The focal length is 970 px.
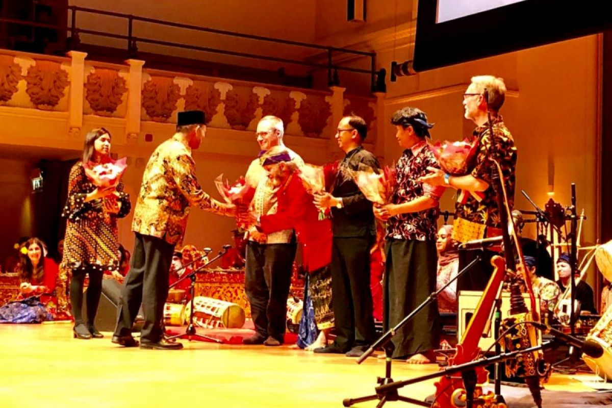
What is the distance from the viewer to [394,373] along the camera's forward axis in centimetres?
486

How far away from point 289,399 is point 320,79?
12.7 meters

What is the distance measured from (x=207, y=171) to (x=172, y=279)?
488 cm

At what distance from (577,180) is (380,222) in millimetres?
7135

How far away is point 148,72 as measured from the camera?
42.7 ft

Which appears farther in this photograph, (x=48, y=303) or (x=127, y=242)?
(x=127, y=242)

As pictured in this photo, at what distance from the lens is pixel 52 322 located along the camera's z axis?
942cm

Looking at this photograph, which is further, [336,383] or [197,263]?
[197,263]

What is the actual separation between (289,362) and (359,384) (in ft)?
3.58

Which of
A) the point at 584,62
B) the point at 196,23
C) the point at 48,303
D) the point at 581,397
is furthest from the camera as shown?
the point at 196,23

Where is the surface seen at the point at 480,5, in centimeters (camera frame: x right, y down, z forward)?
(60, -68, 330)

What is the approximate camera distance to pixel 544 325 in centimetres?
275

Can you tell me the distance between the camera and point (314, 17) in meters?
16.7

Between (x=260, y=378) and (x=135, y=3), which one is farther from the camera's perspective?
(x=135, y=3)

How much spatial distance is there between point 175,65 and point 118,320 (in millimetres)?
8606

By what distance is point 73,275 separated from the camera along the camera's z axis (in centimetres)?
681

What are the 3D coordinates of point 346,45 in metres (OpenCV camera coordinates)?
(0.66, -2.63, 16.05)

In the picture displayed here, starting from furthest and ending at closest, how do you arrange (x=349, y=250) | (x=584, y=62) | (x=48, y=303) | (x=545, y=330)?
(x=584, y=62) > (x=48, y=303) > (x=349, y=250) > (x=545, y=330)

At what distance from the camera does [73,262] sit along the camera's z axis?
262 inches

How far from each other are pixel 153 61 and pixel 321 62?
3.36 m

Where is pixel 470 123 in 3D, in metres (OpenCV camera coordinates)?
(2.35, -1.15, 13.81)

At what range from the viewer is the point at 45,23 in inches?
521

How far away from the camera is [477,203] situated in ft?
15.4
